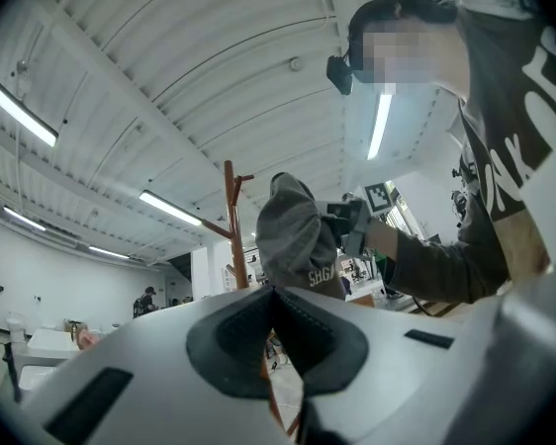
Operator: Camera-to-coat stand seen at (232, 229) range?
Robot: Roughly 0.41 metres.
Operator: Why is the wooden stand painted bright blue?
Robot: The stand isn't blue; it's a reddish-brown colour.
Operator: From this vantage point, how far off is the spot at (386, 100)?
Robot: Roughly 1.10 metres.
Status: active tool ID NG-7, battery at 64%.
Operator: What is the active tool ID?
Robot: The active tool ID is NG-7.
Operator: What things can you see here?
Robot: A wooden stand, grey cloth item, gripper, people, ceiling lights
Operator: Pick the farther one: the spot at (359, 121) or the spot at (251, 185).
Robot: The spot at (251, 185).
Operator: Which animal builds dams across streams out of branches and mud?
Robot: The beaver
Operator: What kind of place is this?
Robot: It's a bright indoor room with white walls and a white ribbed ceiling, like a workshop or lab.
